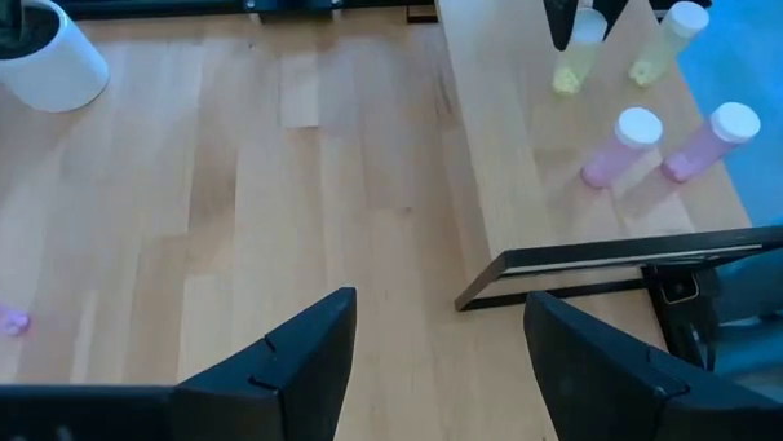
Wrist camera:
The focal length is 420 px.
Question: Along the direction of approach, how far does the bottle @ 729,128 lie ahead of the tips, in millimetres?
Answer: 170

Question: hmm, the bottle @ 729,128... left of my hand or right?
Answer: right

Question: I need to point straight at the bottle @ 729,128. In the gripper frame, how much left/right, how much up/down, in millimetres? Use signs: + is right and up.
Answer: [193, 31]

